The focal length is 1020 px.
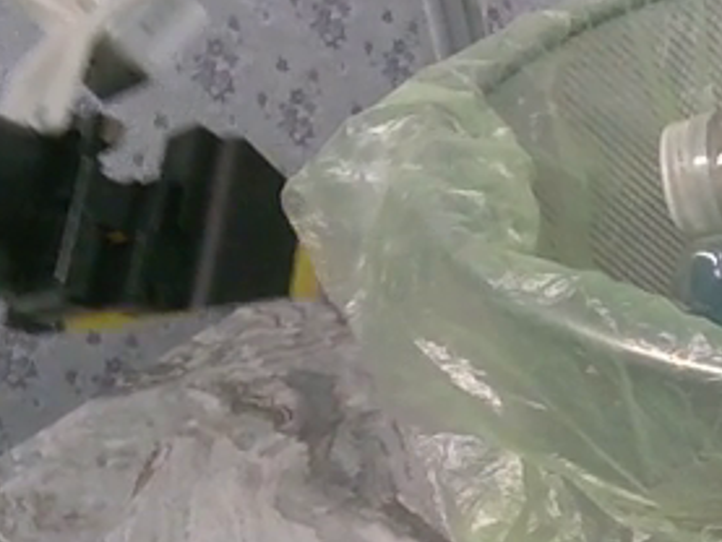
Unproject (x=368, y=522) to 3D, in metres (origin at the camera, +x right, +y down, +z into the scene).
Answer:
(0.005, 0.141, 0.566)

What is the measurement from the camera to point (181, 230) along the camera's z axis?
0.33m

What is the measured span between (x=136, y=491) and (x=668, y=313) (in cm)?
53.2

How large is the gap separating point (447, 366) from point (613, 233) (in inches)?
5.79

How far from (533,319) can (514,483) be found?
4.7 cm

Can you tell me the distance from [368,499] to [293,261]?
0.27 m

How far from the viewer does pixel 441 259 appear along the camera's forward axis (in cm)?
20.7

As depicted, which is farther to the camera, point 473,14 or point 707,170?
point 473,14

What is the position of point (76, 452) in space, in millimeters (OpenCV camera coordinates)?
(-188, 122, 706)

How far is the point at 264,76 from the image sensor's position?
0.85m

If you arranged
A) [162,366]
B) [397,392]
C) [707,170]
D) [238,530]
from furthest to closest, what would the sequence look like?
[162,366], [238,530], [707,170], [397,392]

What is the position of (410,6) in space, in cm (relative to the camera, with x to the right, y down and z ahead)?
(4.6, -23.5, 92.3)

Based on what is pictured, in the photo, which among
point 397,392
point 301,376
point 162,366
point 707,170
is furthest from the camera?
point 162,366

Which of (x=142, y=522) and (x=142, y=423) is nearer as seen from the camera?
(x=142, y=522)

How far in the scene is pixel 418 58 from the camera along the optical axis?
94.4 centimetres

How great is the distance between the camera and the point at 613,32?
0.34 meters

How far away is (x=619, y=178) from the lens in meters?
0.34

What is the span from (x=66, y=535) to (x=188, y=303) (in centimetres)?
36.0

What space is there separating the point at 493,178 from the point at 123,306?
13.6 centimetres

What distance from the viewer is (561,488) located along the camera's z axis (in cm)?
20.4

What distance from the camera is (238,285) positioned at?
1.093 ft

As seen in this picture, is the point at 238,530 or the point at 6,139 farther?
the point at 238,530

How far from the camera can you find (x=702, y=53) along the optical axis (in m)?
0.35
